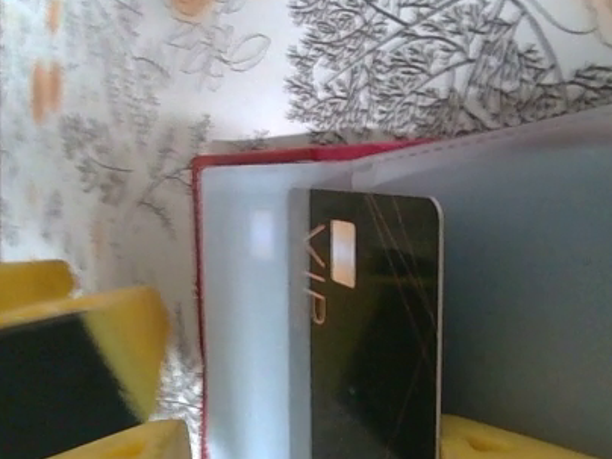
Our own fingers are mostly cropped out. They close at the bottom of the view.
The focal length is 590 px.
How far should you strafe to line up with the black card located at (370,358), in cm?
About 1.1cm to the right, I think.
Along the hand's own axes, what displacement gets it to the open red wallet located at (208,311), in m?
It's 0.026m to the left, 0.024m down and 0.073m forward.
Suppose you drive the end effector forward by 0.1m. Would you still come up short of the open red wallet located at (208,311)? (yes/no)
No
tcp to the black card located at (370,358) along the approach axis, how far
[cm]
Around 0.8cm to go.
